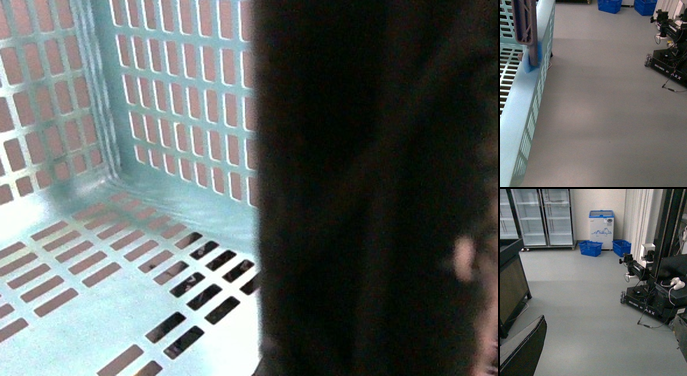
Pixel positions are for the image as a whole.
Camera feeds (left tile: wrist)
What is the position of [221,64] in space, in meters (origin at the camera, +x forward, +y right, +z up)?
(0.283, -0.017, 0.075)

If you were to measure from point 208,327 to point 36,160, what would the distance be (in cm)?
17.0

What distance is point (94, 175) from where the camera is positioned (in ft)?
1.199

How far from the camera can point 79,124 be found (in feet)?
1.131

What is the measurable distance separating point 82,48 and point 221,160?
125mm

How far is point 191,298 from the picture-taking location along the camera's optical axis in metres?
0.275

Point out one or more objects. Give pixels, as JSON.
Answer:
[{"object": "dark blurred handle", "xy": [403, 180]}]

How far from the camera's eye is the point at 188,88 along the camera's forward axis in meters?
0.305

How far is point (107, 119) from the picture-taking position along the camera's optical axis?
0.356 meters

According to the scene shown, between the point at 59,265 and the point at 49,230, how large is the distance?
0.040m

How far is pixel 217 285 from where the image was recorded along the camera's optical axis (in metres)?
0.280

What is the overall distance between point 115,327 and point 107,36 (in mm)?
195

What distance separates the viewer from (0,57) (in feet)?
0.952

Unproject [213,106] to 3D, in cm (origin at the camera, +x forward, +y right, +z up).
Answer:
(29.9, -2.2, 5.2)

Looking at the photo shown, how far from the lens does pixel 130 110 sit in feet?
1.135

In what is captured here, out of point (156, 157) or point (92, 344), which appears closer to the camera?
point (92, 344)
